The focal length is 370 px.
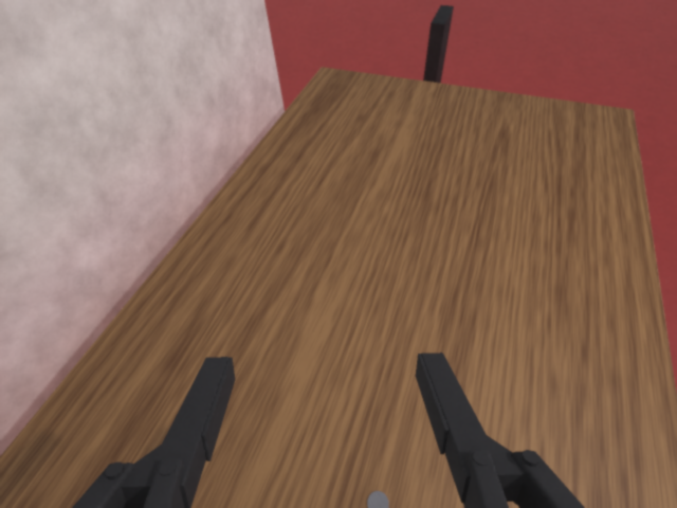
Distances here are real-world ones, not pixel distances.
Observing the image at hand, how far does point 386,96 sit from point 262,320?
1.803 ft

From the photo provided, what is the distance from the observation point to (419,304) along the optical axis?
47.1cm

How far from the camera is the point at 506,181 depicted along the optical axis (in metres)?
0.600

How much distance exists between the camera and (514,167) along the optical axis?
2.030 feet

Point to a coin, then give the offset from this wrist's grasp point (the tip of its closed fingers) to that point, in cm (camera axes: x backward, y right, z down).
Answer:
(378, 500), offset (-18.5, 4.2, 18.1)

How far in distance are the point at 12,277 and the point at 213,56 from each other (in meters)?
0.504

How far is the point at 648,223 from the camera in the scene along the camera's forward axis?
0.531 m

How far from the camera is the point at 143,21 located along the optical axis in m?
0.554

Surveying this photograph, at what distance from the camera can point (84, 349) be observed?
606 millimetres

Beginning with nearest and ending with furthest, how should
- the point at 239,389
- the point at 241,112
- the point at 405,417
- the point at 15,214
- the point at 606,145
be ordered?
the point at 405,417 < the point at 239,389 < the point at 15,214 < the point at 606,145 < the point at 241,112

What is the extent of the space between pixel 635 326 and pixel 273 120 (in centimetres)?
87.2

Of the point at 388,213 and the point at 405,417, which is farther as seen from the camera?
the point at 388,213

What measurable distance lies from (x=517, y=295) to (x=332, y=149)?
39.7 cm

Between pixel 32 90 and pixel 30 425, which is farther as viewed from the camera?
pixel 32 90

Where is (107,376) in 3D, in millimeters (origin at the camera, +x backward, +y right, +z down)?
(-434, -271, 143)

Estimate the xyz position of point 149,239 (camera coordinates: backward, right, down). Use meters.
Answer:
(-0.679, -0.346, -0.026)

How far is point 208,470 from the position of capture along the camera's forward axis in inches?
14.52

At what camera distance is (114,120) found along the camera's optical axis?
552 mm
